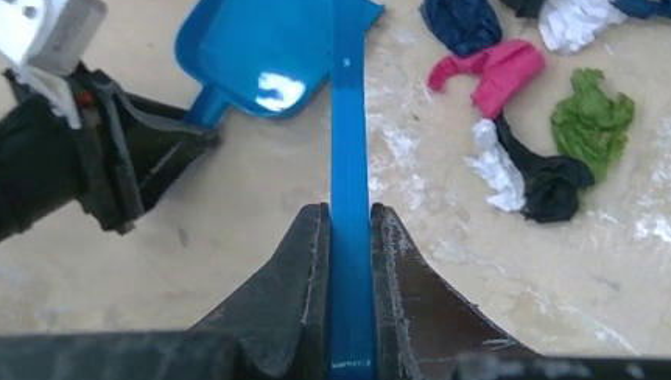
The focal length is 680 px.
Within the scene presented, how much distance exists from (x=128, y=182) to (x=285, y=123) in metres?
0.116

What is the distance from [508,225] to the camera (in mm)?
398

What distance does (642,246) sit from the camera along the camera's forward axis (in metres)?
0.369

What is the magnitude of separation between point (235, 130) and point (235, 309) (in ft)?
1.295

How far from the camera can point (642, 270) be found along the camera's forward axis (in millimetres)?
367

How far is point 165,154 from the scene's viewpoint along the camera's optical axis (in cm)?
42.9

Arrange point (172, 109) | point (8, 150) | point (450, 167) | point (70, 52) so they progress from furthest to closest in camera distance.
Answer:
point (172, 109), point (450, 167), point (8, 150), point (70, 52)

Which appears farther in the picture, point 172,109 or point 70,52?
point 172,109

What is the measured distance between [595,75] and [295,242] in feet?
1.021

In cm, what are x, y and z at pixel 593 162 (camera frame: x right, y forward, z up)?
(14.6, 37.7, 1.6)

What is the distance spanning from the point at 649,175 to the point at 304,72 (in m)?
0.225

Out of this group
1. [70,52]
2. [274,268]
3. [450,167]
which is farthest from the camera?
[450,167]

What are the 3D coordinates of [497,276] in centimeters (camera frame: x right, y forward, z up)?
(9.4, 39.6, -5.0)

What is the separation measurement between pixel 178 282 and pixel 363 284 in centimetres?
39.3

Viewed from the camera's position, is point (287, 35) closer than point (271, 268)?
No

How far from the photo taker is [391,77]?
440mm

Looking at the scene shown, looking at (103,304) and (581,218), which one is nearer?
(581,218)

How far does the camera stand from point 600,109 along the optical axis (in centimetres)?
37.1

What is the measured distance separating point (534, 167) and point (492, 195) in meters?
0.035

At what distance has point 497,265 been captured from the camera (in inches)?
15.60

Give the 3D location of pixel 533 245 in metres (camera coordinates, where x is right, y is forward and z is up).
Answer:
(0.114, 0.391, -0.032)

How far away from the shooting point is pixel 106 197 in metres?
0.387

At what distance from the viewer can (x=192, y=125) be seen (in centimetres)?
44.7
